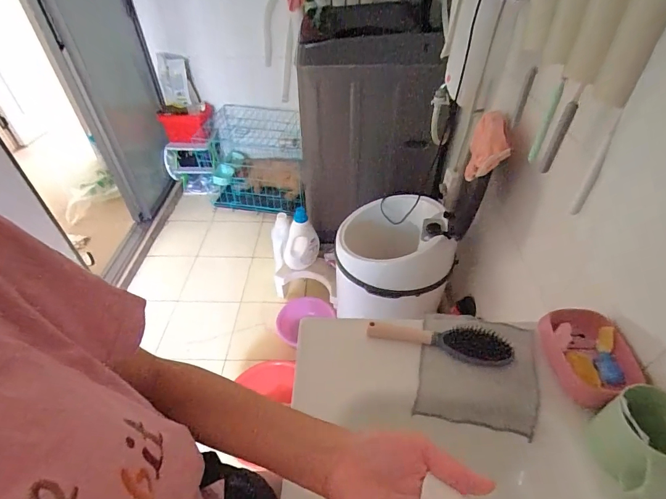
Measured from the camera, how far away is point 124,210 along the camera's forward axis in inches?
84.19

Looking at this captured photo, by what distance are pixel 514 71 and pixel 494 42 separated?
101 millimetres

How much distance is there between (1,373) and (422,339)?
524 millimetres

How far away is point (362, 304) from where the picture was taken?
44.32 inches

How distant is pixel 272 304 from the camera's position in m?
1.681

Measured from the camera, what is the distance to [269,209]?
6.729 feet

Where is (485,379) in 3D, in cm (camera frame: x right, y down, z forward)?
(23.4, 19.9, 56.0)

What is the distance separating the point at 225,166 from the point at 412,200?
1328 mm

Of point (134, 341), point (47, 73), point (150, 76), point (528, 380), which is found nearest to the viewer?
point (134, 341)

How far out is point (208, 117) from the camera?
2.034m

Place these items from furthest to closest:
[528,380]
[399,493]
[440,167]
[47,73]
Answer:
[47,73], [440,167], [528,380], [399,493]

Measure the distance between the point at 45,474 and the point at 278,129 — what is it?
2.006m

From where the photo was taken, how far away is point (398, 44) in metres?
1.206

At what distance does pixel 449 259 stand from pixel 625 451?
687 millimetres

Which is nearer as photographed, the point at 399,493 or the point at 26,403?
the point at 26,403

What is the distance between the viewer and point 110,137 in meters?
1.671

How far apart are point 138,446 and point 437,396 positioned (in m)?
0.433

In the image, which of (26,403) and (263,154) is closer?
(26,403)

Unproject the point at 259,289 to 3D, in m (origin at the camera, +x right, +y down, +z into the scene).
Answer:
(-0.354, 0.196, 1.771)

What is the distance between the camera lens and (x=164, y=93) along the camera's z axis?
1941mm

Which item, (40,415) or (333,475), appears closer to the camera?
(40,415)

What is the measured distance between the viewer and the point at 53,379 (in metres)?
0.217

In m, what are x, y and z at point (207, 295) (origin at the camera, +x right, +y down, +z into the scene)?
(-0.601, 0.220, 1.751)
